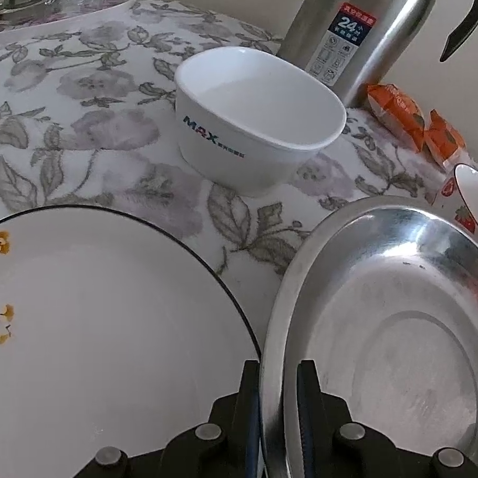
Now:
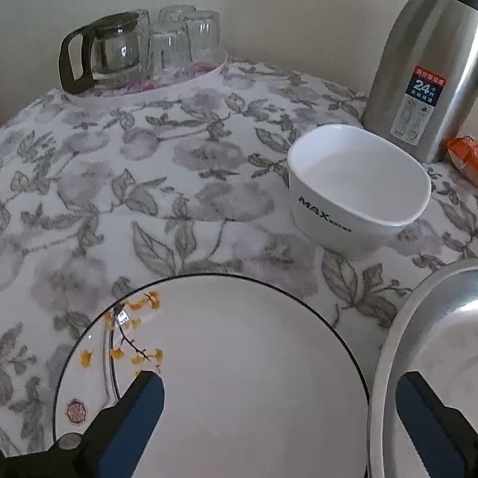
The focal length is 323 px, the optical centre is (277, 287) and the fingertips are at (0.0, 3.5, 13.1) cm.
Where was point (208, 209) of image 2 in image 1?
[82, 139]
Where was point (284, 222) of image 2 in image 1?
[169, 154]
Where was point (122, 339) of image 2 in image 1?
out of view
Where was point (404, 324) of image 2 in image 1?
[305, 269]
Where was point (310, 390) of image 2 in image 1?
[188, 353]
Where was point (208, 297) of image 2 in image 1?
[65, 235]
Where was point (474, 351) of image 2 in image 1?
[395, 307]
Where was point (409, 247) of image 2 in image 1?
[316, 187]
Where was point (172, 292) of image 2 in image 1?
[23, 230]
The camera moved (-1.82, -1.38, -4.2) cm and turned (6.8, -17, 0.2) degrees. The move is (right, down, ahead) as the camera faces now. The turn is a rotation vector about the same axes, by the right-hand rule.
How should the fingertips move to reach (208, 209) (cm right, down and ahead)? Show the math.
In image 1: (82, 139)
Lens distortion: too large to triangulate
Depth by eye ≈ 26.3 cm
Right of the camera ≈ -5.9 cm
Down from the camera ≈ -6.6 cm
From the fingertips = (right, down, depth) - fingertips = (-5.9, -6.6, 26.3) - (0.0, 3.5, 13.1) = (-5.9, -10.1, 13.2) cm
Between the fingers? no
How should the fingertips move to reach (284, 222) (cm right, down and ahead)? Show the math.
In image 1: (169, 154)
Lens distortion: too large to triangulate
Depth by eye ≈ 26.2 cm
Right of the camera = (x - centre x) × depth / focal length = (284 - 277) × 26.2 / 323 = 0.6 cm
Down from the camera = (y - centre y) × depth / focal length = (222 - 287) × 26.2 / 323 = -5.3 cm
From the fingertips = (right, down, depth) - fingertips = (0.6, -5.3, 26.2) - (0.0, 3.5, 13.1) = (0.6, -8.8, 13.1) cm
Between the fingers? no
